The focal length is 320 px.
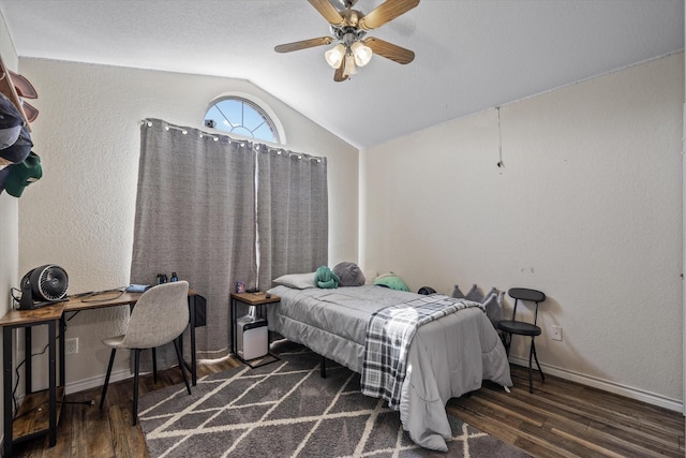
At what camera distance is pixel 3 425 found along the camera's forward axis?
5.74 feet

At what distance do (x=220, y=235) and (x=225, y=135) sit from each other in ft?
3.40

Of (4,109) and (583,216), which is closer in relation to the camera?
(4,109)

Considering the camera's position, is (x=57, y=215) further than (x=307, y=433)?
Yes

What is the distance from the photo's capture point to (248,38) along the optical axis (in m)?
2.58

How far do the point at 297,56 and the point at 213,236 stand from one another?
1.89 meters

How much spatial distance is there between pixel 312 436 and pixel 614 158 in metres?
3.01

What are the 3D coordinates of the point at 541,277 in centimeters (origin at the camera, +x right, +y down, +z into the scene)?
(179, 43, 283)

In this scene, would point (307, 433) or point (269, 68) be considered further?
point (269, 68)

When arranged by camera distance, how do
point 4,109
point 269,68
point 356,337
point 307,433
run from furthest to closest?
1. point 269,68
2. point 356,337
3. point 307,433
4. point 4,109

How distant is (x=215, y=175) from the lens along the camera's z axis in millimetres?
3193

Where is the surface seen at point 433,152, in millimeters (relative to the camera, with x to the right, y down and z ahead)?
(1055, -886, 3670)

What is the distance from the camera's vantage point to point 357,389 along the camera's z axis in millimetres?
2514

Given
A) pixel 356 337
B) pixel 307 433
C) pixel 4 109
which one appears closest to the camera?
pixel 4 109

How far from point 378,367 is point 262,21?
2.65m

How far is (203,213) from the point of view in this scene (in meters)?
3.11

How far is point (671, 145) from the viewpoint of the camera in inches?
88.7

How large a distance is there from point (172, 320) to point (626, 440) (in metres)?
3.05

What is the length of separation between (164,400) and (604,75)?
167 inches

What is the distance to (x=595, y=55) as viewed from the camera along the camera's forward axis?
2363 millimetres

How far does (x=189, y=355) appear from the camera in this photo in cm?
301

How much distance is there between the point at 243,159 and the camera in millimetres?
3383

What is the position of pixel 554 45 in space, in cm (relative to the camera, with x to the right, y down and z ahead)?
(157, -136, 233)
